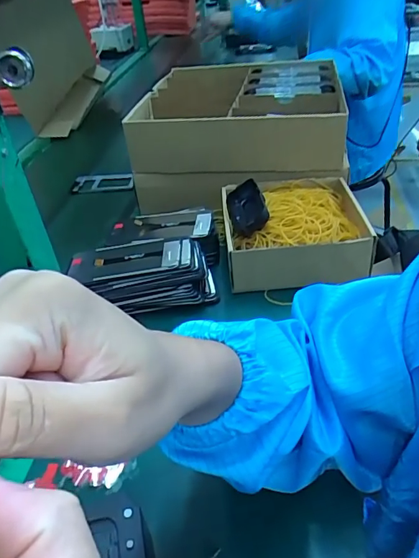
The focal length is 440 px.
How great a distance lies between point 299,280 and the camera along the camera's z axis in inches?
23.39

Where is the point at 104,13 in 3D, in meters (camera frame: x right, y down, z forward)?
(-0.513, -1.299, 2.153)

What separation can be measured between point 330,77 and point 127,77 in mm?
1225

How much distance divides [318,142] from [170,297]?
0.332 meters

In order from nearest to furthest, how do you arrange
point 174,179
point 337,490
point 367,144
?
point 337,490
point 174,179
point 367,144

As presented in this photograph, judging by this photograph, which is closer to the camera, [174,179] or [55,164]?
[174,179]

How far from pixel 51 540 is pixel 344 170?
69.3 centimetres

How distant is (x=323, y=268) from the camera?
580mm

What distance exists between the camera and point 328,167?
69.4cm

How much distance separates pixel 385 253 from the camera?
67.8 cm

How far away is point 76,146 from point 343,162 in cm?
89.3

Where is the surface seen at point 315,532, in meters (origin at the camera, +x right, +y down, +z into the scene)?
(0.089, 0.214, 0.370)

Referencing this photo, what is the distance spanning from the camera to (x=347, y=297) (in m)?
0.358

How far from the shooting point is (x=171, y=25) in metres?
2.579

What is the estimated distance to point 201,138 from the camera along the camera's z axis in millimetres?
698

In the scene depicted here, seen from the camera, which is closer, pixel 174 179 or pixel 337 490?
pixel 337 490

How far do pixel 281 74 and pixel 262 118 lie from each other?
285 millimetres

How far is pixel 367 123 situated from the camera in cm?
122.5

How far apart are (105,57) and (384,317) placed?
84.38 inches

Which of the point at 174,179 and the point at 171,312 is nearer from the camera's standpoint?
the point at 171,312

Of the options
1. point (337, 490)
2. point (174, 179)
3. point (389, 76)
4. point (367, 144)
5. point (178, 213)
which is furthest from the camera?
point (367, 144)

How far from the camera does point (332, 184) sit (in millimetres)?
704

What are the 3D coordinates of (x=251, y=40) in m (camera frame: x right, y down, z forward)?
(0.192, -1.092, 2.013)
